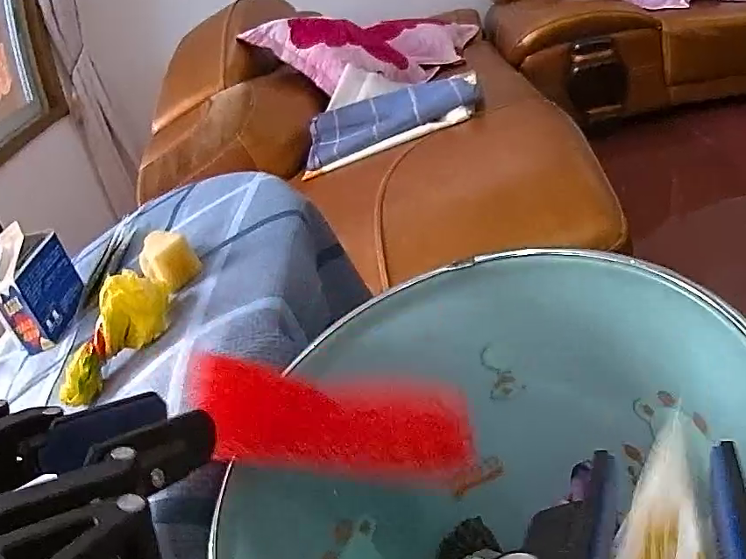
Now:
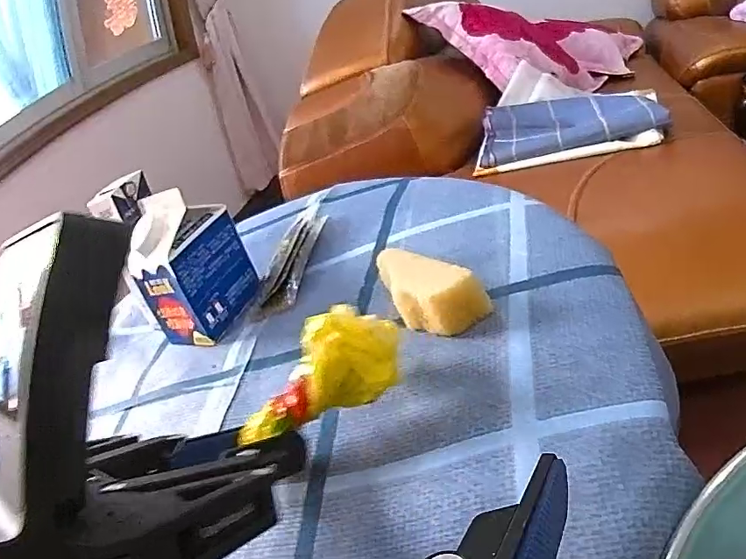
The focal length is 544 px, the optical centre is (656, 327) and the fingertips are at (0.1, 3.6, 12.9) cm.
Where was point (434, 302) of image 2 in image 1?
[158, 260]
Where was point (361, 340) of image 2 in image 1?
[134, 297]
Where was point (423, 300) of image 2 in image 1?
[152, 260]
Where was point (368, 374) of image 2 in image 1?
[141, 323]
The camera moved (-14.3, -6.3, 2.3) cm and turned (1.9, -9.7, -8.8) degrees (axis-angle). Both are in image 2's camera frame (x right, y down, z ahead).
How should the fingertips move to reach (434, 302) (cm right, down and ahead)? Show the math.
In image 1: (158, 260)
Lens distortion: too large to triangulate
Depth: about 24.7 cm
Right of the camera: about -10.8 cm
Down from the camera: about -1.2 cm
From the fingertips = (right, down, depth) - fingertips = (-10.8, -1.2, 24.7) - (0.1, 3.6, 12.9) = (-10.9, -4.8, 11.8) cm
If I closed now, would that point be between the fingertips? no
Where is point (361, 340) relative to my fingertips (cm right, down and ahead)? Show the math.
In image 1: (134, 297)
Lens distortion: too large to triangulate
Depth: about 20.5 cm
Right of the camera: about -12.5 cm
Down from the camera: about 0.5 cm
From the fingertips = (right, down, depth) - fingertips = (-12.5, 0.5, 20.5) - (0.1, 3.6, 12.9) = (-12.6, -3.1, 7.6) cm
If I closed now, would that point be between the fingertips? no
